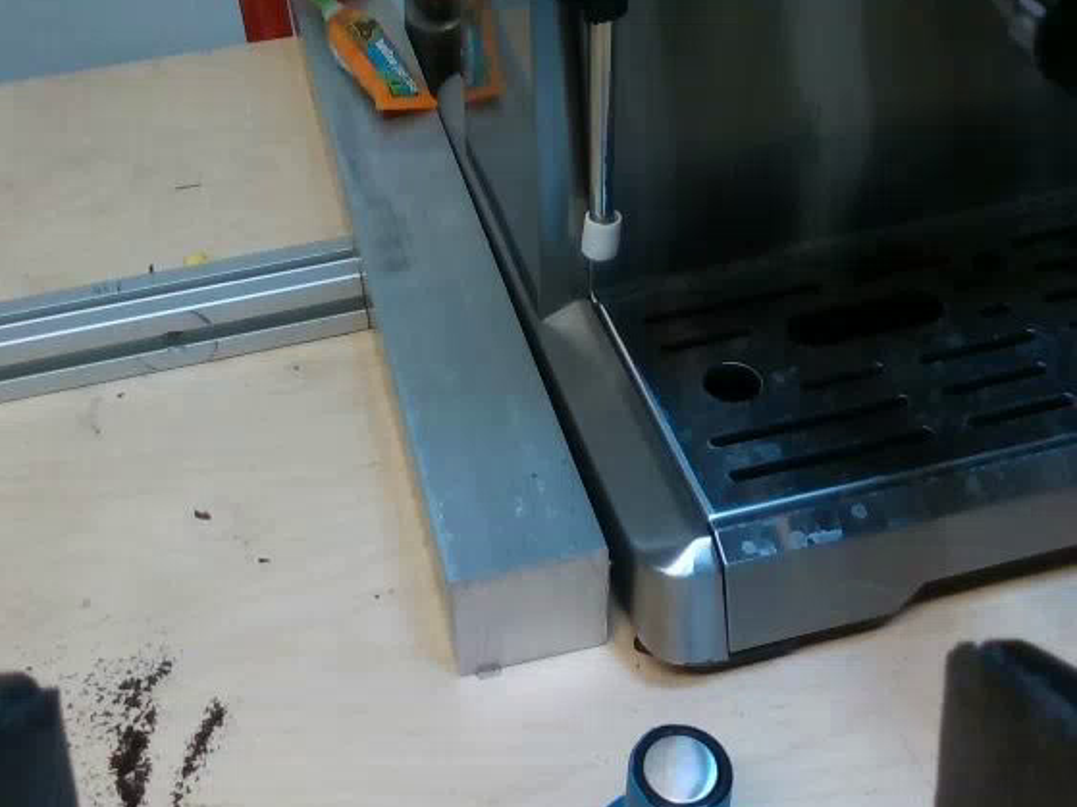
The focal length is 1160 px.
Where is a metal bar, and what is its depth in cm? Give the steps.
Position in the image: (149, 322)
Endpoints: (90, 288), (108, 378)
Span in pixels = sqrt((108 - 90)^2 + (378 - 288)^2) = 92 px
True span: about 3.9 cm
Depth = focal length * true span / span in pixels = 1160 * 3.9 / 92 = 49.2 cm
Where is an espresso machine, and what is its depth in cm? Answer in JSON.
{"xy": [779, 216], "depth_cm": 42.4}
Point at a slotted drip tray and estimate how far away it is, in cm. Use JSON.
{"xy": [842, 364], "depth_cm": 39.4}
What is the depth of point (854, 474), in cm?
36.0
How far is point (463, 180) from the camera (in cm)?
49.6
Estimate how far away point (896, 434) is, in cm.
37.1
